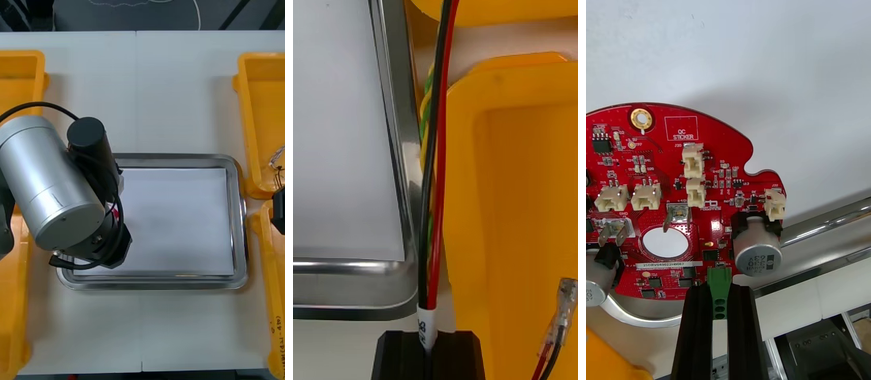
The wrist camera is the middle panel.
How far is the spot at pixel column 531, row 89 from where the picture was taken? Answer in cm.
14.3

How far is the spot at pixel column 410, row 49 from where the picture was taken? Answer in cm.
18.1

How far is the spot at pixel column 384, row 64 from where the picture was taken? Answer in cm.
20.9

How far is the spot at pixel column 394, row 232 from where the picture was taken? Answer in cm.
25.9

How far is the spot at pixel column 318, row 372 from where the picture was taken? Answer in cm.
33.2

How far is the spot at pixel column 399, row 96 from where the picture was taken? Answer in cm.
19.3

